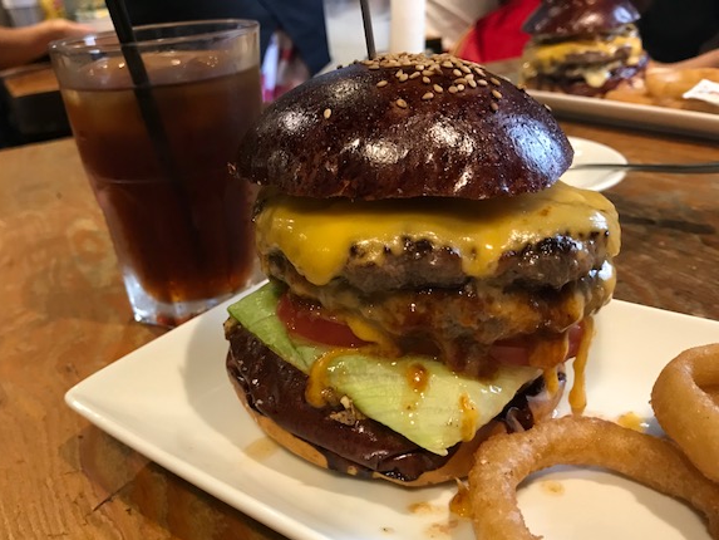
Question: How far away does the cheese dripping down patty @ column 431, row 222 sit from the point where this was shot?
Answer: 31.9 cm

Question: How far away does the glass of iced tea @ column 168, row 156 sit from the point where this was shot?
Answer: 43.3 cm

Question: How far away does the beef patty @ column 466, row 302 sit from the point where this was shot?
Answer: 32.2 cm

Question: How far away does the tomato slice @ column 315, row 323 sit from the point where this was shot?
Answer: 34.7 cm

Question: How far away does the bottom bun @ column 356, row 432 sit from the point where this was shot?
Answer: 33.2 cm

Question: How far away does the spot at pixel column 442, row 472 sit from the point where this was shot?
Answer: 33.1 cm

